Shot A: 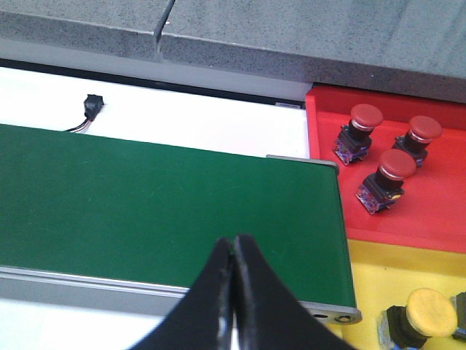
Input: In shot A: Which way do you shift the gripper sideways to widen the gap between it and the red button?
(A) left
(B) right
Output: A
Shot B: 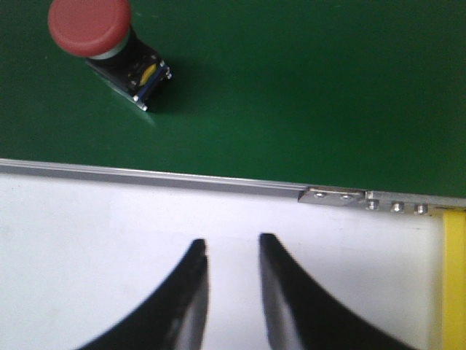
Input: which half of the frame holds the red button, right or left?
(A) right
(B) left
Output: B
